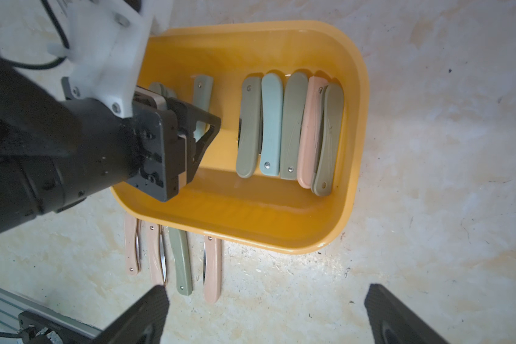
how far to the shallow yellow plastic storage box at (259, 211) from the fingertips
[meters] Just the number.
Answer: 0.133
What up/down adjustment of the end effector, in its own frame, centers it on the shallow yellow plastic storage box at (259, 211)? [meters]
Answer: down by 0.054
